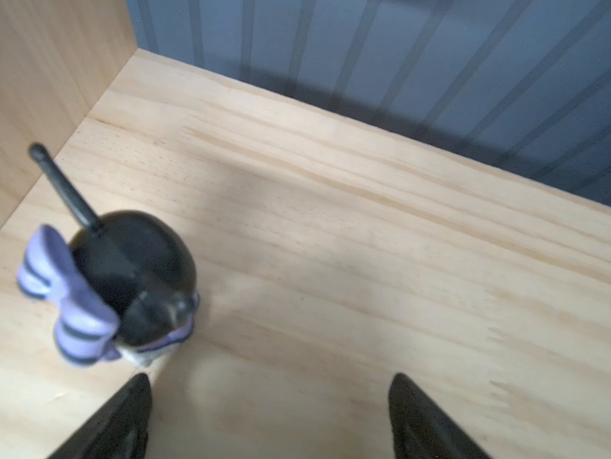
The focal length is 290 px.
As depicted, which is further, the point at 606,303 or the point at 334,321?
the point at 606,303

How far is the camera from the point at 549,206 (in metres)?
0.17

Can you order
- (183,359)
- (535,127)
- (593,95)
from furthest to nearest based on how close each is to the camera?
(535,127), (593,95), (183,359)

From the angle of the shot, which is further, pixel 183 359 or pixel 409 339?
pixel 409 339

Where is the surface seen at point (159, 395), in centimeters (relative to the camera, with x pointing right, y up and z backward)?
(-5.0, -5.3, -9.5)

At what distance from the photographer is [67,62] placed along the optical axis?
0.11m

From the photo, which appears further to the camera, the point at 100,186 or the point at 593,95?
the point at 593,95

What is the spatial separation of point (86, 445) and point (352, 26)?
0.33 m

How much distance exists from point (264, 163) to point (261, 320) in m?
0.07

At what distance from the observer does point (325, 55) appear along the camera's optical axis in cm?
30.6

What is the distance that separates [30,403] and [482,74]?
397mm

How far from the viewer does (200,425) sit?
0.310ft

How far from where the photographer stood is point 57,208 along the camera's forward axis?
10.9cm

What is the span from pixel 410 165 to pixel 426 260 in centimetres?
5.1

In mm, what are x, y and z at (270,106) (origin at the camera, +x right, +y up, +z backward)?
(-20, 64, -158)

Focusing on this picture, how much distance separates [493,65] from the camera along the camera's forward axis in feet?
0.98

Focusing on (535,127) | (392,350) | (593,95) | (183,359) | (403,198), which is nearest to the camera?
(183,359)

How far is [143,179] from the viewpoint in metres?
0.12

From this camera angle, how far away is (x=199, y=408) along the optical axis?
3.79 inches

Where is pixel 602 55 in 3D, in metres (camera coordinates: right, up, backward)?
(0.257, 0.142, -0.283)

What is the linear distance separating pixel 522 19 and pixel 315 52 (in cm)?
17.8

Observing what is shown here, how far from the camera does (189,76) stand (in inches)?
6.04

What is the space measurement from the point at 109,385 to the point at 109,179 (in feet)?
0.26
